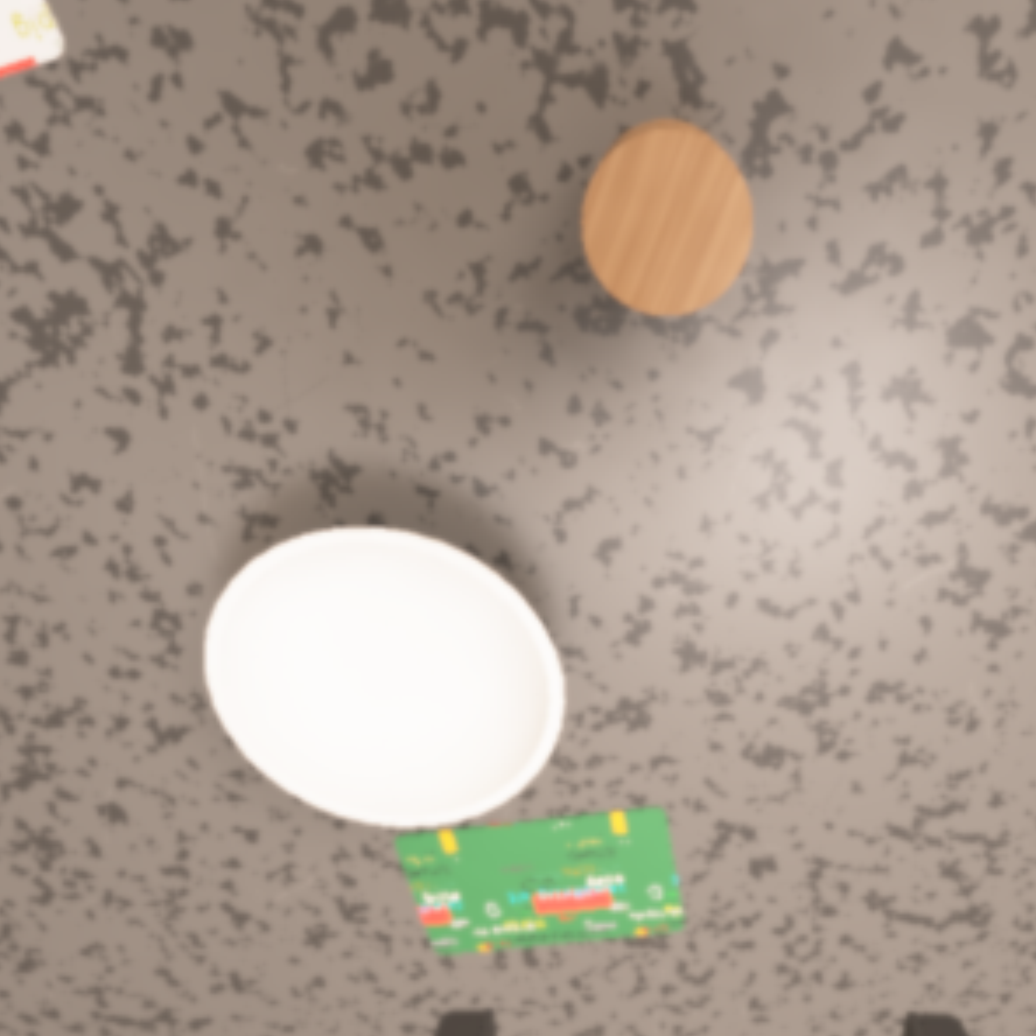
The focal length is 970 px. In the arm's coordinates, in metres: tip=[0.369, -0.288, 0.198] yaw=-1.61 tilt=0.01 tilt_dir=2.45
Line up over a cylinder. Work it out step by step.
Cylinder: pixel (666, 218)
Going straight down, the gripper lands at: (677, 586)
Offset right in the picture ~ -0.006 m
Offset up in the picture ~ 0.094 m
Picture right, in the arm's axes = (cos(yaw), sin(yaw)) = (cos(-1.61), sin(-1.61)) = (-0.039, -0.999)
Picture up, in the arm's axes = (-sin(yaw), cos(yaw)) = (0.999, -0.039)
Move = offset right * picture right + offset up * picture up = -0.006 * (-0.039, -0.999) + 0.094 * (0.999, -0.039) = (0.094, 0.002) m
New position = tip + move = (0.369, -0.288) + (0.094, 0.002) = (0.463, -0.286) m
Length of the move = sqrt(0.094**2 + 0.002**2) = 0.094 m
Lined up already (within 0.02 m)? 0.094 >= 0.02, so no
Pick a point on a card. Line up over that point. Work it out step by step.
Card: pixel (544, 880)
Going straight down, the gripper lands at: (677, 586)
Offset right in the picture ~ -0.039 m
Offset up in the picture ~ -0.106 m
Picture right, in the arm's axes = (cos(yaw), sin(yaw)) = (cos(-1.61), sin(-1.61)) = (-0.039, -0.999)
Picture up, in the arm's axes = (-sin(yaw), cos(yaw)) = (0.999, -0.039)
Move = offset right * picture right + offset up * picture up = -0.039 * (-0.039, -0.999) + (-0.106) * (0.999, -0.039) = (-0.104, 0.043) m
New position = tip + move = (0.369, -0.288) + (-0.104, 0.043) = (0.265, -0.245) m
Length of the move = sqrt((-0.104)**2 + 0.043**2) = 0.113 m
Lined up already (within 0.02 m)? 0.113 >= 0.02, so no
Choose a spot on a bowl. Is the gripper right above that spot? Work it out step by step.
Bowl: pixel (383, 677)
Going straight down, the gripper lands at: (677, 586)
Offset right in the picture ~ -0.080 m
Offset up in the picture ~ -0.027 m
Picture right, in the arm's axes = (cos(yaw), sin(yaw)) = (cos(-1.61), sin(-1.61)) = (-0.039, -0.999)
Picture up, in the arm's axes = (-sin(yaw), cos(yaw)) = (0.999, -0.039)
Move = offset right * picture right + offset up * picture up = -0.080 * (-0.039, -0.999) + (-0.027) * (0.999, -0.039) = (-0.024, 0.081) m
New position = tip + move = (0.369, -0.288) + (-0.024, 0.081) = (0.345, -0.207) m
Length of the move = sqrt((-0.024)**2 + 0.081**2) = 0.084 m
Lined up (within 0.02 m)? 0.084 >= 0.02, so no
